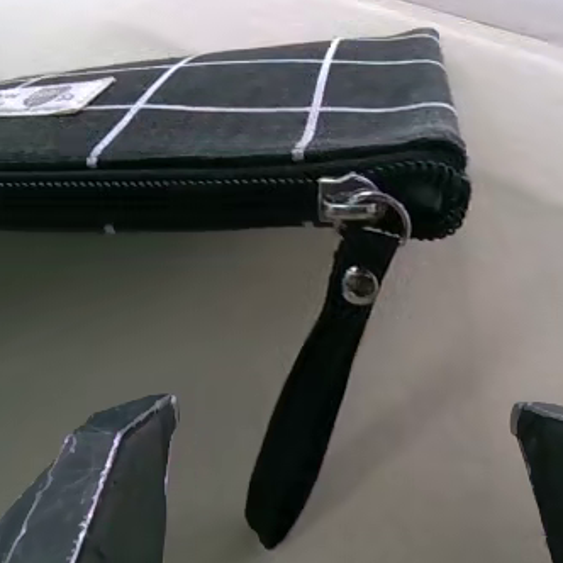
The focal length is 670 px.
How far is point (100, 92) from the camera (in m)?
0.17
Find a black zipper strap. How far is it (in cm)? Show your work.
Pixel: (321, 397)
Edge pixels: (261, 541), (369, 230)
Apparent size = sqrt((369 - 261)^2 + (541 - 230)^2) = 329 px
Real size: about 6.4 cm
Distance = focal length * real size / apparent size = 670 * 6.4 / 329 = 13.0 cm
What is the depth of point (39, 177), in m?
0.13
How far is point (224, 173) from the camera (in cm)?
11.9
